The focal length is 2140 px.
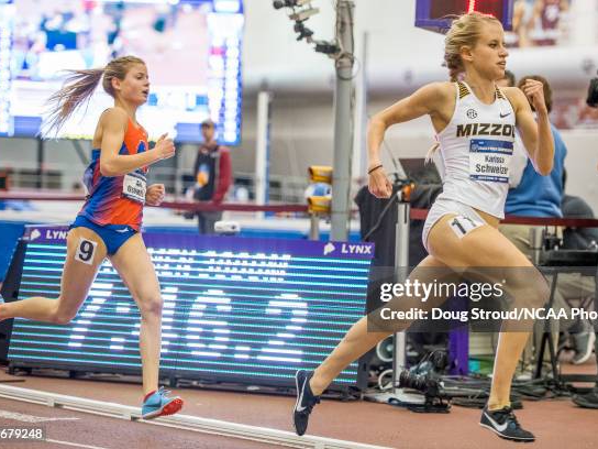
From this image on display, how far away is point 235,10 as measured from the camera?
2879 cm

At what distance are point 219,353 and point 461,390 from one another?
1714mm

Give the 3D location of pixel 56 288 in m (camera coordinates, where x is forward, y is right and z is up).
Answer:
(15.57, -1.76, -0.47)

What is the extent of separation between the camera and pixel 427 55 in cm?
4238

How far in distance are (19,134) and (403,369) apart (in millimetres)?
14183

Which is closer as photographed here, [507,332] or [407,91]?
[507,332]

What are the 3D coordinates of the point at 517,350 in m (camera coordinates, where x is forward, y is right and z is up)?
(10.04, 1.03, -0.59)

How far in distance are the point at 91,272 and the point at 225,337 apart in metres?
3.37

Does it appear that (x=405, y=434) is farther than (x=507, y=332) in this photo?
Yes

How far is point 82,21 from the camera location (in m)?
28.8

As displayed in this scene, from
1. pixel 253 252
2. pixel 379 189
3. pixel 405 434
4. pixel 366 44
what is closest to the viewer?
pixel 379 189

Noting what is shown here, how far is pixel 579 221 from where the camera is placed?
1607 cm

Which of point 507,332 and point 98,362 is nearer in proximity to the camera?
point 507,332

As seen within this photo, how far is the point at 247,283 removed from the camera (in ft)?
48.9

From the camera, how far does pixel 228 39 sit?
28787mm

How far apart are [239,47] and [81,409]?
16.2 m

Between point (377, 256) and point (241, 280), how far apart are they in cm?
148

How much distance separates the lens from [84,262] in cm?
1141

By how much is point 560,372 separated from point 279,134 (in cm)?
3785

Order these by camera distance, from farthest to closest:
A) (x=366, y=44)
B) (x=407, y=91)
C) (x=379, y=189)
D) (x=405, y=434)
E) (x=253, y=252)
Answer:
(x=407, y=91)
(x=366, y=44)
(x=253, y=252)
(x=405, y=434)
(x=379, y=189)

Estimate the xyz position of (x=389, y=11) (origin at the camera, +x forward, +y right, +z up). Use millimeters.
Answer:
(39675, 1683, 3946)

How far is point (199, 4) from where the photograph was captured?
29.0 metres

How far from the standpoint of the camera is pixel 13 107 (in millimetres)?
27984
